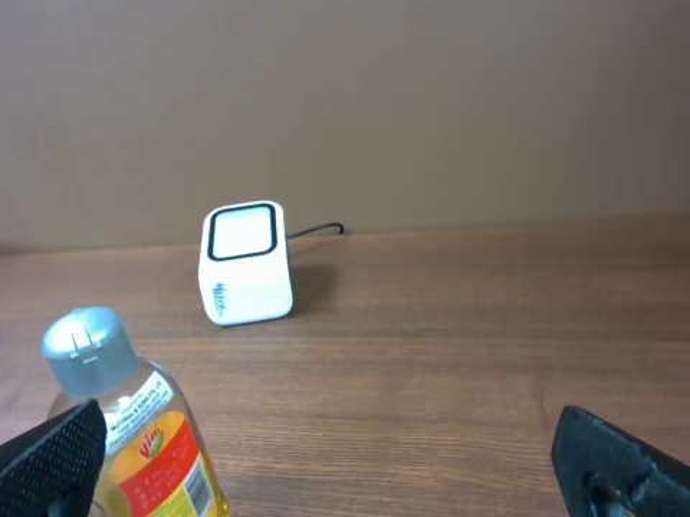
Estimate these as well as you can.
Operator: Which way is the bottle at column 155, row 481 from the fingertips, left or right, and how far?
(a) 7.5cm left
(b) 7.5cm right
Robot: a
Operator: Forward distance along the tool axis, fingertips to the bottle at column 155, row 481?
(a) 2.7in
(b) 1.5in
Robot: a
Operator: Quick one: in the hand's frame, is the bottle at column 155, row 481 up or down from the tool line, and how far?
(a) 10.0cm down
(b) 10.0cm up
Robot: a
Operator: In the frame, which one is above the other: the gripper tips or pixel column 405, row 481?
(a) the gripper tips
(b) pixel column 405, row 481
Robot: a
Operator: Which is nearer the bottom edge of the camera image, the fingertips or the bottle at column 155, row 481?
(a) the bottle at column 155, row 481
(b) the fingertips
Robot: a
